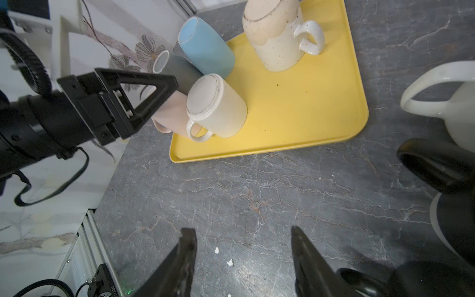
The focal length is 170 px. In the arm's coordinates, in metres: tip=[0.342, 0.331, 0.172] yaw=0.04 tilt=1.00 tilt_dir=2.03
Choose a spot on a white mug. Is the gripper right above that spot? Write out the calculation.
White mug: at (216, 108)
Where the gripper would land: (307, 228)
Gap right in the image ~ -0.090 m
Gap up in the image ~ 0.157 m
Image right, in the arm's axes = (cos(yaw), sin(yaw)) = (cos(0.04), sin(0.04)) = (0.999, 0.040)
Image up, in the arm's axes = (-sin(yaw), cos(yaw)) = (-0.040, 0.999)
Move = gap right * image right + gap up * image up = -0.090 * (0.999, 0.040) + 0.157 * (-0.040, 0.999) = (-0.096, 0.153) m
Goal = tip + move = (0.342, 0.331) + (-0.096, 0.153) = (0.246, 0.484) m
Length of the move = sqrt((-0.096)**2 + 0.153**2) = 0.181 m
Lined up (within 0.02 m)? 0.181 >= 0.02, so no
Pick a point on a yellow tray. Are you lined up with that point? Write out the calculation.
Yellow tray: at (307, 106)
Where the gripper would land: (307, 228)
Gap right in the image ~ 0.028 m
Gap up in the image ~ 0.160 m
Image right, in the arm's axes = (cos(yaw), sin(yaw)) = (cos(0.04), sin(0.04)) = (0.999, 0.040)
Image up, in the arm's axes = (-sin(yaw), cos(yaw)) = (-0.040, 0.999)
Move = gap right * image right + gap up * image up = 0.028 * (0.999, 0.040) + 0.160 * (-0.040, 0.999) = (0.022, 0.161) m
Goal = tip + move = (0.342, 0.331) + (0.022, 0.161) = (0.364, 0.492) m
Length of the move = sqrt(0.022**2 + 0.161**2) = 0.162 m
Lined up (within 0.02 m)? 0.162 >= 0.02, so no
